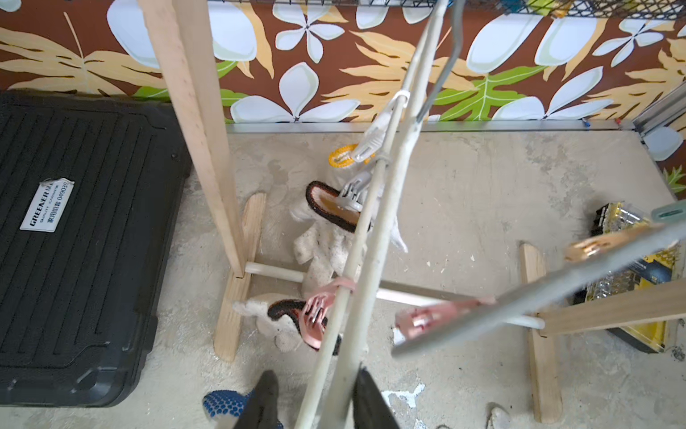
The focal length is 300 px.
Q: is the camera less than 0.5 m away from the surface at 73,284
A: Yes
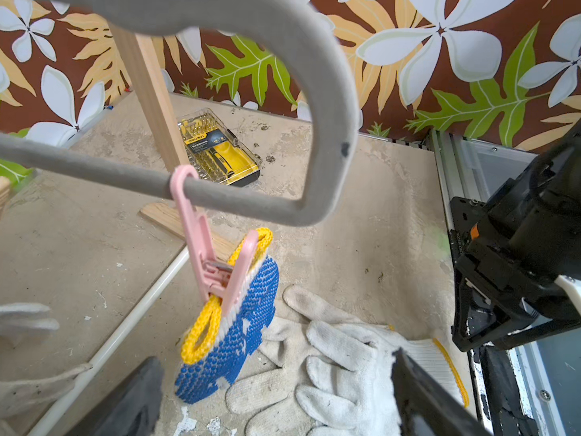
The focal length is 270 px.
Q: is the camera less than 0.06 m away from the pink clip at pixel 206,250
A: No
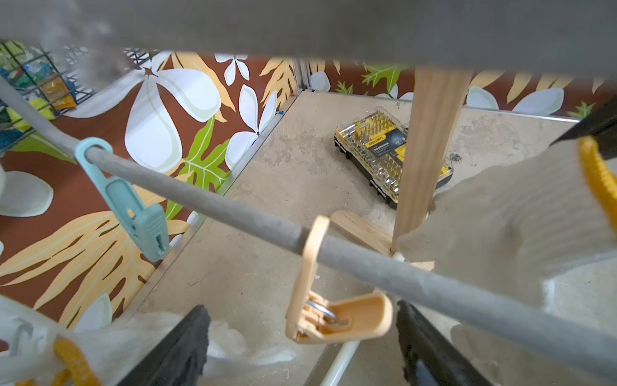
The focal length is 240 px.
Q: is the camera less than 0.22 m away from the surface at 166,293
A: No
